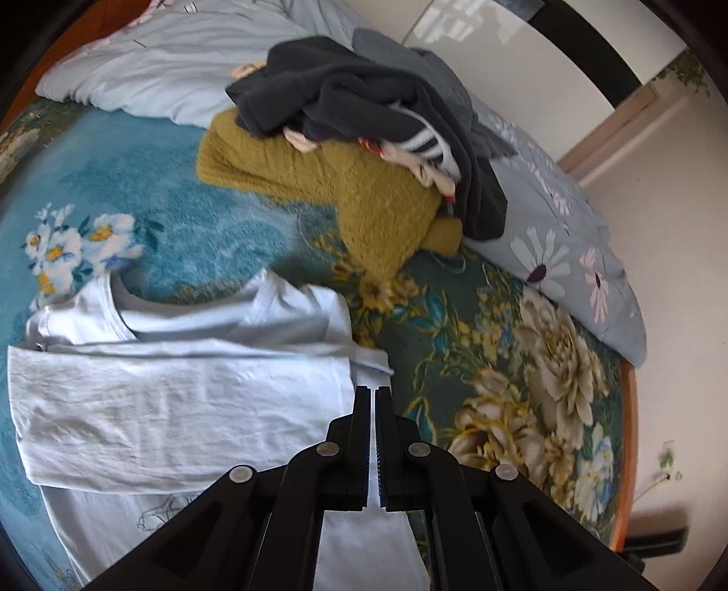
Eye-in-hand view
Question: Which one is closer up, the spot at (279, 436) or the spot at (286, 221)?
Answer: spot at (279, 436)

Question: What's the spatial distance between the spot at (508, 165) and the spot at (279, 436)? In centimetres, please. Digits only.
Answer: 60.1

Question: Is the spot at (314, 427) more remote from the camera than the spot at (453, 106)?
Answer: no

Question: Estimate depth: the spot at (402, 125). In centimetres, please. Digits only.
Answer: 18.8

